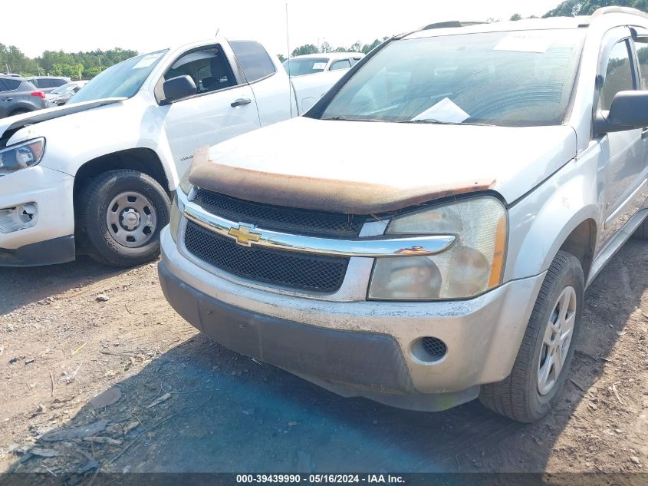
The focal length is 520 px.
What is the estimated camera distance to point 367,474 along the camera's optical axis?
7.16ft

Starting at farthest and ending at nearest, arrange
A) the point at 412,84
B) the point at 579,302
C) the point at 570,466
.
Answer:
the point at 412,84, the point at 579,302, the point at 570,466

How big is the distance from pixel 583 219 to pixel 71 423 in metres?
2.64

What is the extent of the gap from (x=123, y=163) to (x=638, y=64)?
409 cm

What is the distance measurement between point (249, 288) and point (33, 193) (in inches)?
102

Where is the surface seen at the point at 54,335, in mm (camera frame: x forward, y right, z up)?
(3480, -1806, -622)

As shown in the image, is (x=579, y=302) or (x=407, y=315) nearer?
(x=407, y=315)

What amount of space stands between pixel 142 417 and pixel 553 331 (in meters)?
2.00

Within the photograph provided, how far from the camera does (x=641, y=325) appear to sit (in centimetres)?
329

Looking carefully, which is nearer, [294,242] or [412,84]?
[294,242]

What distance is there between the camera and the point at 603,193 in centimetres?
272

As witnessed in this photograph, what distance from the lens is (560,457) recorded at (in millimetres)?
2256

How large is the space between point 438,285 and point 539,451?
103cm

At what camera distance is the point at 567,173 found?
7.66 feet

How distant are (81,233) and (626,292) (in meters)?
4.23

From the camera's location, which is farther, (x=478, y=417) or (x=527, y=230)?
(x=478, y=417)

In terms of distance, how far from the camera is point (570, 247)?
8.52ft

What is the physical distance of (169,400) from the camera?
2682mm

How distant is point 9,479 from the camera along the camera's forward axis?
2221 millimetres

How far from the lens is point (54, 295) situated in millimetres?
4086

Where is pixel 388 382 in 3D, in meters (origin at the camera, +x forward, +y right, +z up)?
(1.95, 0.24, -0.52)

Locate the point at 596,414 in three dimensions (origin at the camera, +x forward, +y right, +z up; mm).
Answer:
(2523, 1324, -832)

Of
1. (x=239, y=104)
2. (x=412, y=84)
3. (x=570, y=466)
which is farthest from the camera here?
(x=239, y=104)
